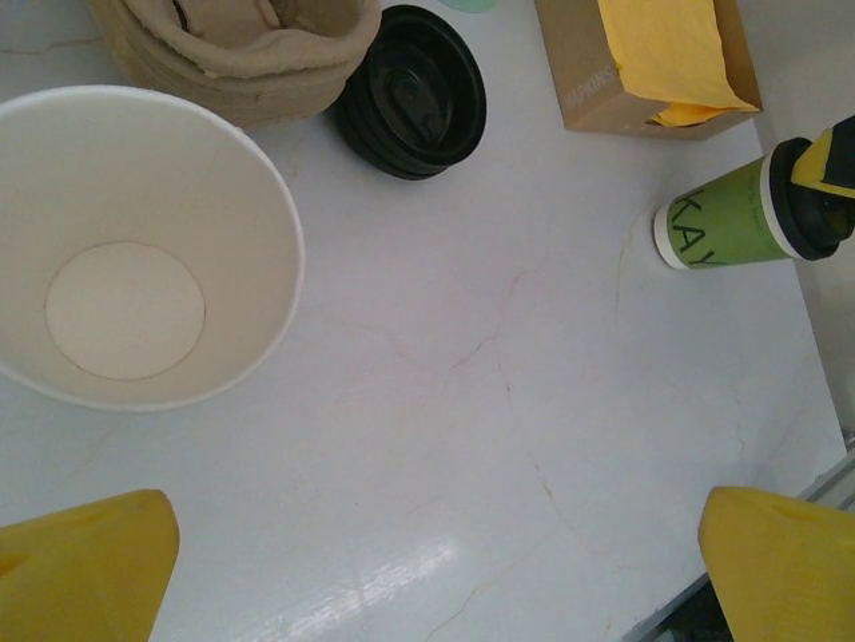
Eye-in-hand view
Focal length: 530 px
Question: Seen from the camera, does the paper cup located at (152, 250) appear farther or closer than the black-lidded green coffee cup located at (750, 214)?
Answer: Closer

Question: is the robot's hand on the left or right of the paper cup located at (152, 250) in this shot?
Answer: Right

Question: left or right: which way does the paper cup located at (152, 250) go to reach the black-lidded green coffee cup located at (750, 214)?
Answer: Right

